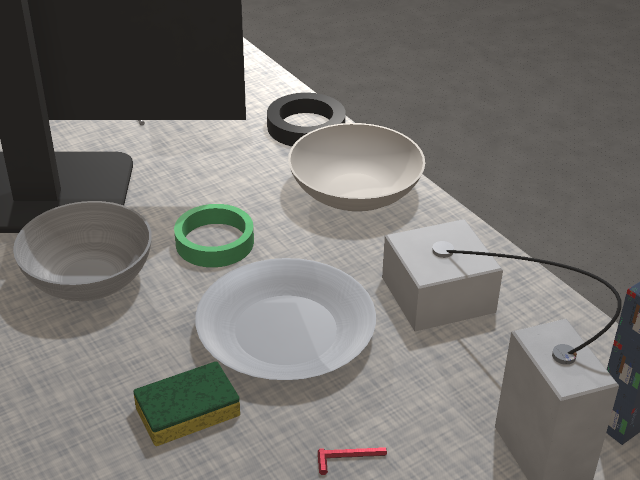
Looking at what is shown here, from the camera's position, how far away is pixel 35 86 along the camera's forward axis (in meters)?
1.174

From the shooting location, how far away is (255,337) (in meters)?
1.092

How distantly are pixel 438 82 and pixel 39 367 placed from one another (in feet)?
6.604

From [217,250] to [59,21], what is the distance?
0.316 metres

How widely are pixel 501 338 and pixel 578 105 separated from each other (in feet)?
5.993

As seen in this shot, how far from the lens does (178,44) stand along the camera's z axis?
1174mm

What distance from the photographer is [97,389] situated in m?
1.035

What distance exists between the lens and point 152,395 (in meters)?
0.993

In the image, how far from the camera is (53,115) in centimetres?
122.9

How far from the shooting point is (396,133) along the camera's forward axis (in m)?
1.336

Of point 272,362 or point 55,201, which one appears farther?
point 55,201

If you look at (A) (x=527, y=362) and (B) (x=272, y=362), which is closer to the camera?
(A) (x=527, y=362)

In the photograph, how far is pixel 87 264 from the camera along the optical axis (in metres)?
1.186

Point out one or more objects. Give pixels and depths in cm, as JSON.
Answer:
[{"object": "plate", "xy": [285, 319], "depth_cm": 111.5}]

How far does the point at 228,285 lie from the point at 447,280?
0.804 feet

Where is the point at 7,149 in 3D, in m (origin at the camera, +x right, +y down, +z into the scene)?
(-0.378, -0.109, 1.227)

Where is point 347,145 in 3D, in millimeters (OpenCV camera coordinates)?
(37, -126, 1356)

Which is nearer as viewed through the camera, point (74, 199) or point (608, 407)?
point (608, 407)
